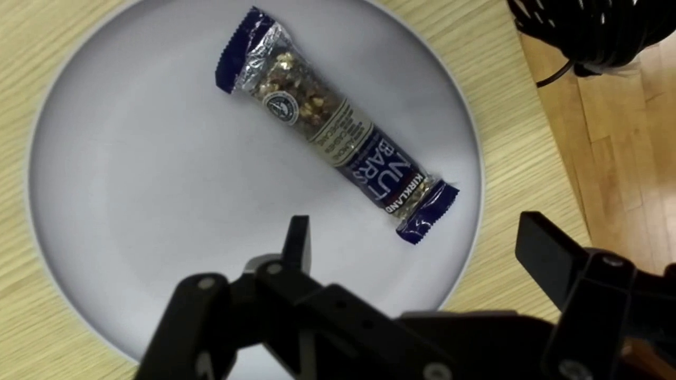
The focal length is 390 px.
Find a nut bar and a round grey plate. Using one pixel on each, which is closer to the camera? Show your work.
Nut bar: pixel (264, 67), depth ≈ 20.4 cm
Round grey plate: pixel (175, 178), depth ≈ 23.0 cm
Comparison: 20.4 < 23.0
Answer: nut bar
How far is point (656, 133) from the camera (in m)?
1.250
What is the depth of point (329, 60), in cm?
22.0
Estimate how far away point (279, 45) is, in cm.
20.6
